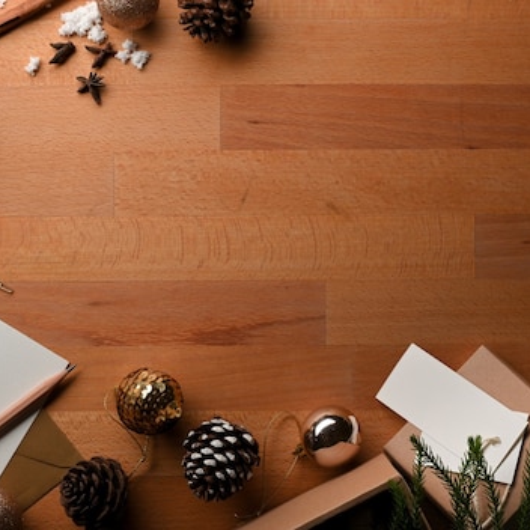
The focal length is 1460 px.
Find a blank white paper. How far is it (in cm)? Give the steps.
Position in the image: (453, 413)
Opposite edges: (392, 371), (518, 458)
Apparent size = sqrt((518 - 392)**2 + (458 - 371)**2) = 153 px
True size ~ 10.1 cm
Distance from the camera = focal length * true size / apparent size = 1460 * 10.1 / 153 = 96.4 cm
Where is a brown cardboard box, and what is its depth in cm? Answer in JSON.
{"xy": [515, 401], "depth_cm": 94.3}
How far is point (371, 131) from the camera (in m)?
0.977
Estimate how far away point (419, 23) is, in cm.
97.8
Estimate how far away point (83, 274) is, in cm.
97.7
